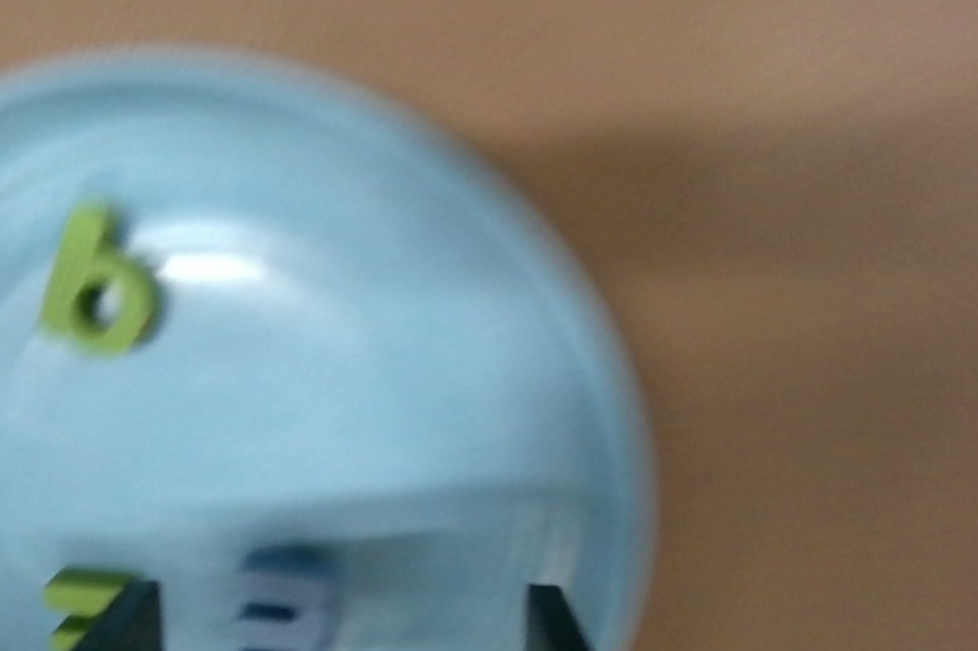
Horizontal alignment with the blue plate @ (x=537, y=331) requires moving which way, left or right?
right

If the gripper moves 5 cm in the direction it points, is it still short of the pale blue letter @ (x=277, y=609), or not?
no

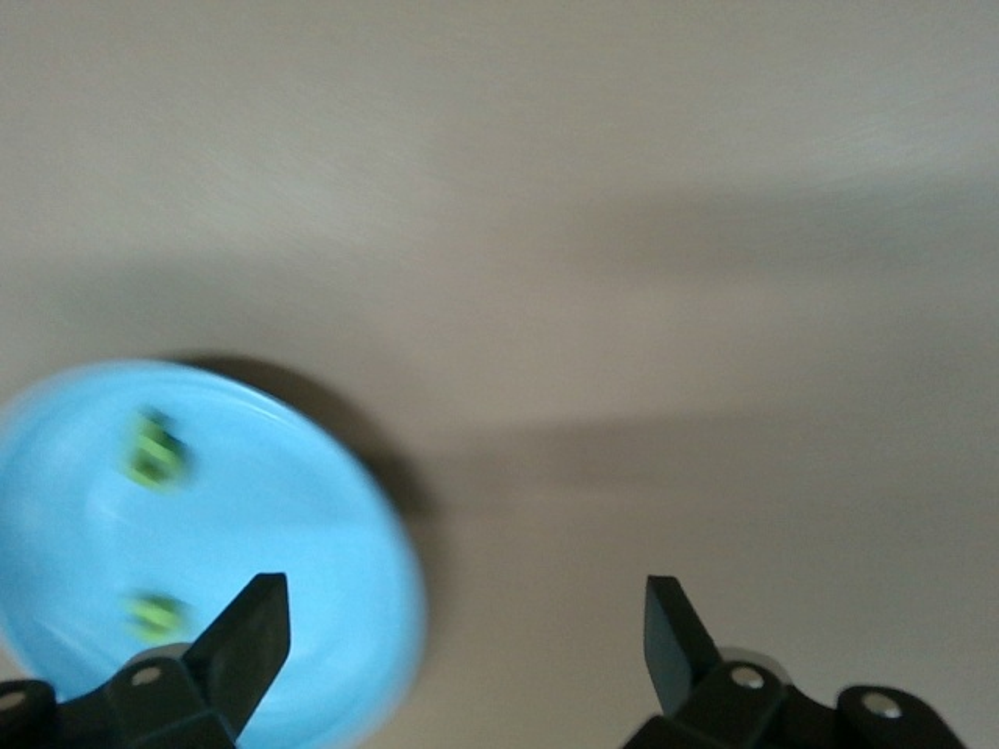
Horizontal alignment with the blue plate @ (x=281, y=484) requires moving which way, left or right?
left

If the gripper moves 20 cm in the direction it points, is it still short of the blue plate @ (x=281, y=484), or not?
no

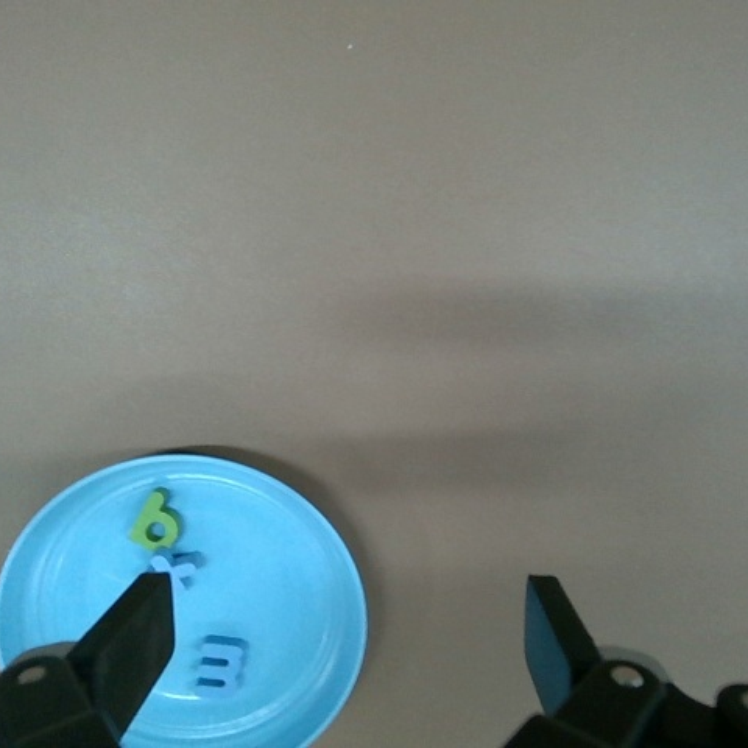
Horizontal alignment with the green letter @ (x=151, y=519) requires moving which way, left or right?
left

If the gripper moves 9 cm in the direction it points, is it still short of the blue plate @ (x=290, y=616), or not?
yes

